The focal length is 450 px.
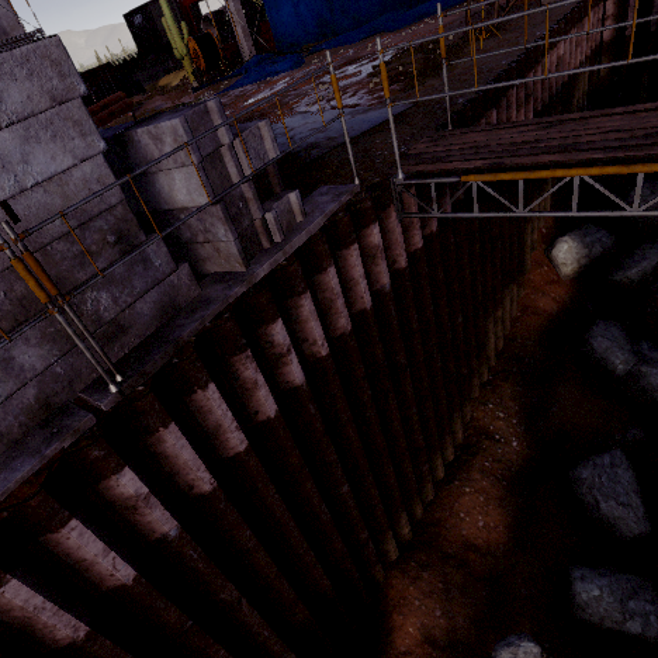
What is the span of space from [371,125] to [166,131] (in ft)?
15.2

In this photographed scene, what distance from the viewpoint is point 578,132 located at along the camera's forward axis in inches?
201

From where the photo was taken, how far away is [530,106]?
9577mm

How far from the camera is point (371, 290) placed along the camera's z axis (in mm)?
6145

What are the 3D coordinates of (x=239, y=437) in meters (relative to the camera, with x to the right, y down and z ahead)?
(-0.89, 1.09, 4.32)

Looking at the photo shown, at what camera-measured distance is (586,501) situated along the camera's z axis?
310 inches

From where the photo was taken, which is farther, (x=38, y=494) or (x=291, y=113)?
(x=291, y=113)

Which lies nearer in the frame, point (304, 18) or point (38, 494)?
point (38, 494)

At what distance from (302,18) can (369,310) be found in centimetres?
2311

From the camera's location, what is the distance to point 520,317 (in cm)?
1129

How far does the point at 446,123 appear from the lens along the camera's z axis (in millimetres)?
6973

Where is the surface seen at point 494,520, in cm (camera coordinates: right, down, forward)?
(318, 375, 858)

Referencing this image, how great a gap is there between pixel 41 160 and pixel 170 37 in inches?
1196

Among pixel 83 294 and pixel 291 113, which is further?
pixel 291 113

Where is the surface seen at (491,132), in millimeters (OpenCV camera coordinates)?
(1991, -2392, 5968)

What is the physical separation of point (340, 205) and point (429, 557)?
6438mm

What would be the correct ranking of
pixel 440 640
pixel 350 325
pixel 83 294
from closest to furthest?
1. pixel 83 294
2. pixel 350 325
3. pixel 440 640

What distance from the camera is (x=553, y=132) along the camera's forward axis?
210 inches

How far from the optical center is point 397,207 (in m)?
5.91

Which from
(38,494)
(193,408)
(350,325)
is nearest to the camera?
(38,494)

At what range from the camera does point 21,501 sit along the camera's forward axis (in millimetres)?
2838

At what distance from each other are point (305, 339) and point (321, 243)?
1.05 metres

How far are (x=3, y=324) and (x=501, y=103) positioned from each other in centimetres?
837
